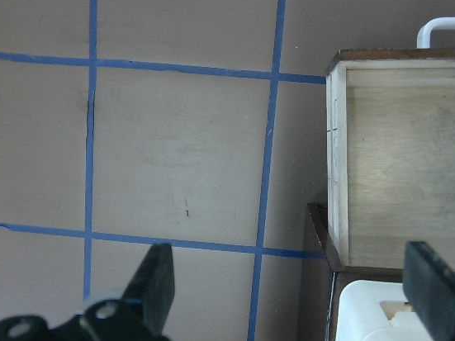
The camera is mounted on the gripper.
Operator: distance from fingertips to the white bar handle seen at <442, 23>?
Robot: About 0.290m from the white bar handle seen at <442, 23>.
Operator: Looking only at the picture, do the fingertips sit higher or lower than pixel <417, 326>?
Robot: The fingertips are higher in the picture.
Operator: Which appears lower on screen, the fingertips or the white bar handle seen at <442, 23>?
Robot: The fingertips are lower in the image.
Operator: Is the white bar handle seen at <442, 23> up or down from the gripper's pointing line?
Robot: In the end effector's frame, pointing straight at the white bar handle seen at <442, 23> requires the gripper to move up.
